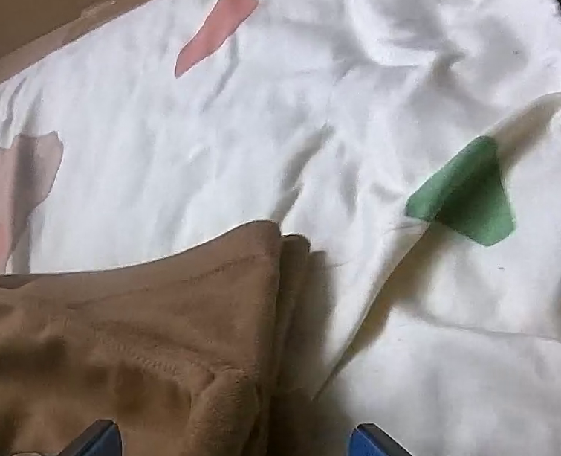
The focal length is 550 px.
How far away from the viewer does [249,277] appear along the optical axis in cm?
19.6

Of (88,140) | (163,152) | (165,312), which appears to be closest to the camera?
(165,312)

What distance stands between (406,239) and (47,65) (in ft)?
1.325

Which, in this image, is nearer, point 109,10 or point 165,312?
point 165,312

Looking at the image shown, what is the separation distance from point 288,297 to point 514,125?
107mm

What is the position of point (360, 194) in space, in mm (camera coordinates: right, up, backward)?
(32, 14, -220)

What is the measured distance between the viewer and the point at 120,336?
0.200 m

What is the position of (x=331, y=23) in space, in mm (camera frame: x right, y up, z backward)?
(29, 114, -294)

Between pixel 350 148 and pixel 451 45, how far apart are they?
0.238ft

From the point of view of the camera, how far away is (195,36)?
0.358 m

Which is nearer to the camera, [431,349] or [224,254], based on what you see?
[431,349]

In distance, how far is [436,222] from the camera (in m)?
0.197

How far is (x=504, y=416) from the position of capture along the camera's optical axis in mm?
149

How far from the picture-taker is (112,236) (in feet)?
0.937

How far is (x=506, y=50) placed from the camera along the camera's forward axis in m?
0.225

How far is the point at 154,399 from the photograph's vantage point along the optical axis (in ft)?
0.597

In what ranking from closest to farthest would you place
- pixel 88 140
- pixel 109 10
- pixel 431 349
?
pixel 431 349
pixel 88 140
pixel 109 10

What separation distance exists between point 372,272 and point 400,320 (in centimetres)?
2.0

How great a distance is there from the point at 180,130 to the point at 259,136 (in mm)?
59

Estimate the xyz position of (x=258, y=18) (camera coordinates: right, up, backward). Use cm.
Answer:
(-1.2, 13.0, -32.9)

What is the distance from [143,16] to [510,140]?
0.328 meters

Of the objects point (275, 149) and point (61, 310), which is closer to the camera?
point (61, 310)

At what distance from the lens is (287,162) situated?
251 millimetres
